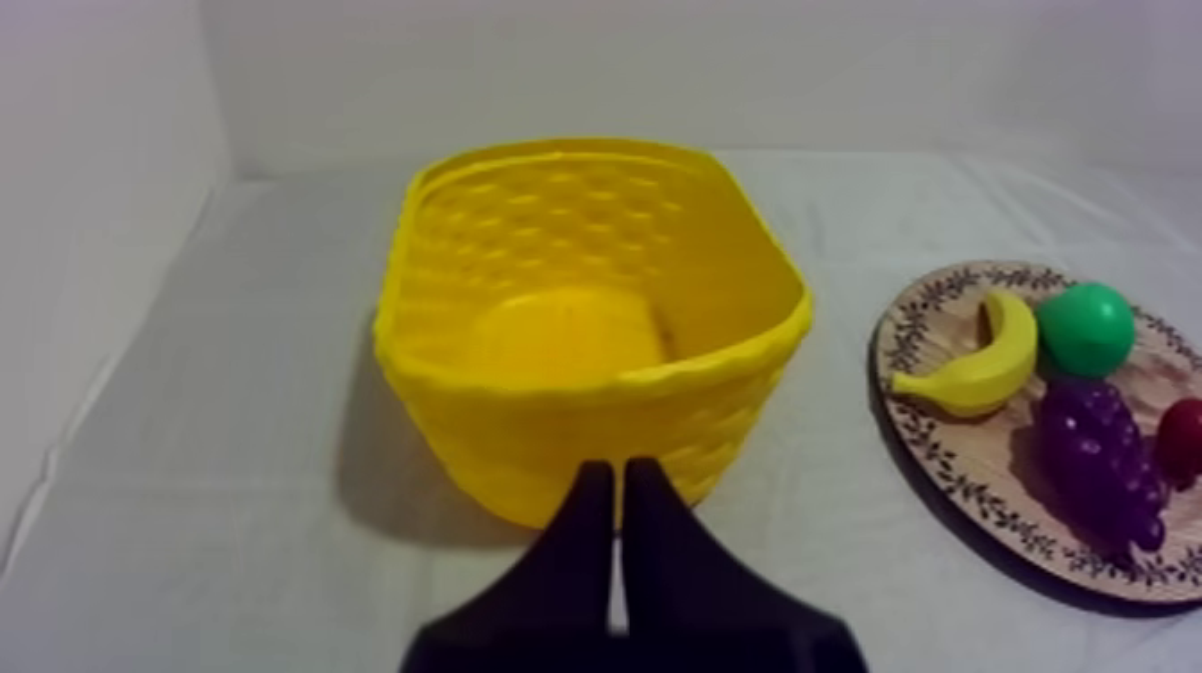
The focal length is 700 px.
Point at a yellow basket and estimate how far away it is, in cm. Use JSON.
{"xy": [594, 315], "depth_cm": 46.8}
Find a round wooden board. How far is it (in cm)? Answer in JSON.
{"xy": [973, 457], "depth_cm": 35.2}
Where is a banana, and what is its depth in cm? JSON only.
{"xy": [970, 387], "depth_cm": 36.1}
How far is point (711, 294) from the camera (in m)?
0.410
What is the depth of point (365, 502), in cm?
34.6
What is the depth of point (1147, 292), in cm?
49.3
